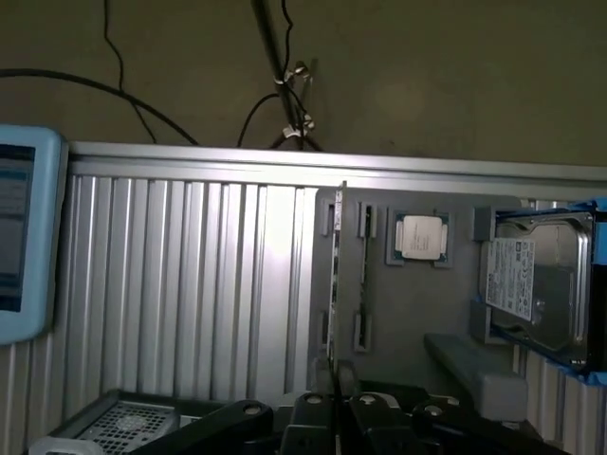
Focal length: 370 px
distance from the plain dim wall at (x=456, y=85) to the grey parts tray at (x=398, y=314) is roughly 1.117 m
Seen from the camera, the square processor chip at (x=419, y=237) lies at a depth of 0.364 m.
The ribbed aluminium bench at (x=189, y=284) is at a depth of 0.396 m.
The hard drive at (x=537, y=275) and the ribbed aluminium bench at (x=189, y=284) sit about 0.319 m from each other.
Measured in 3D, the distance from the spot at (x=558, y=191) to the square processor chip at (x=419, y=237) is 0.156 m.
The depth gap between the hard drive at (x=537, y=275) and the farther plain dim wall at (x=456, y=85) is 0.969 m.
Measured from the camera, the grey parts tray at (x=398, y=314) is 0.377 m away.
